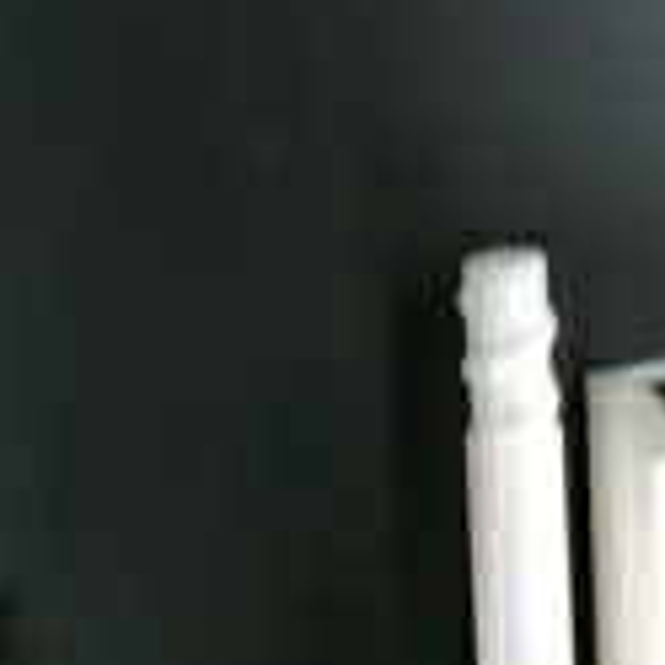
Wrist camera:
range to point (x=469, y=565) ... 14.8cm
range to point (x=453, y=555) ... 14.8cm
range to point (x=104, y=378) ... 14.3cm
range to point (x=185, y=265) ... 14.1cm
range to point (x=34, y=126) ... 13.8cm
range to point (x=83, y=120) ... 13.9cm
